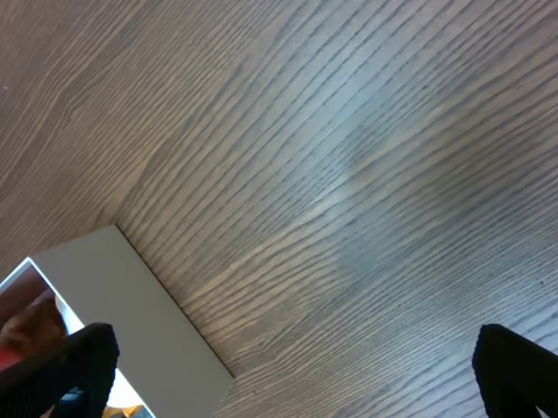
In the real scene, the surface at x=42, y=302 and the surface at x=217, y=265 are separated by 18.3 centimeters, point to point.
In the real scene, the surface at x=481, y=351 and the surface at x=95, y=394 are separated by 9.3 centimeters, point to point.
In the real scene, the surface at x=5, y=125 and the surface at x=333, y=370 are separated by 39.3 centimeters, point to point.
